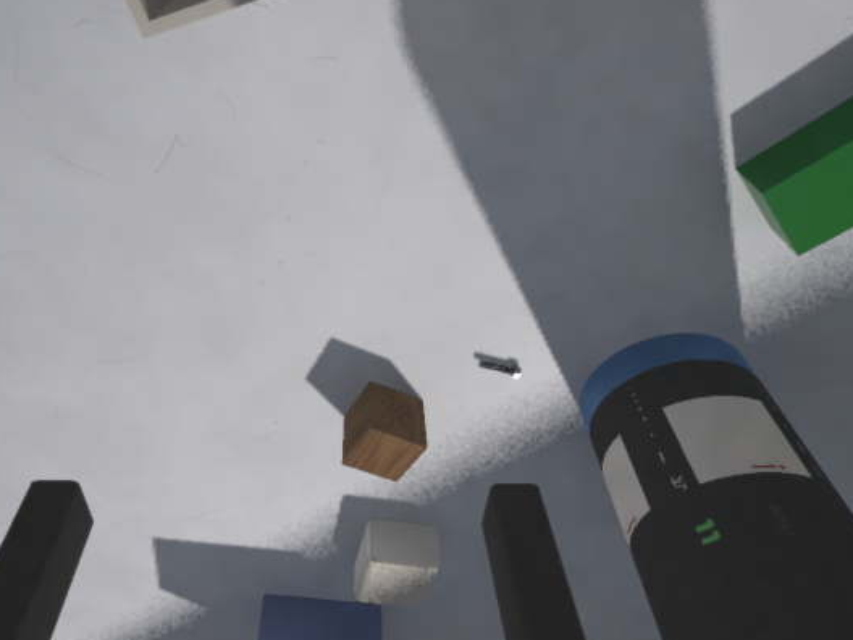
(1) lateral offset of the bolt from the gripper fingers? A rough figure will do. Don't use digits.
Solution: Eight centimetres right.
(2) L/R offset to the block at (383, 432) from the tips? A rough figure will do. Don't use digits.
Solution: Three centimetres right.
(3) How far ahead along the tool axis is the block at (383, 432) from the TCP? A rough figure will do. Don't use digits.
Solution: Nine centimetres.
(4) Along the approach axis only, how far from the fingertips to the bottle? A rough figure will do. Don't use digits.
Solution: Three centimetres.
(5) please estimate depth for the bolt
A rough figure will do. Don't use digits.
Solution: Twenty-five centimetres.
(6) How far forward along the tool axis does the spot at (319, 143) sit relative to the gripper's fingertips? A rough figure will do. Don't use digits.
Solution: Eleven centimetres.
(7) In gripper-forward terms, how far away is the spot at (821, 404) from the tips? A rough figure will do. Don't use digits.
Solution: Eleven centimetres.
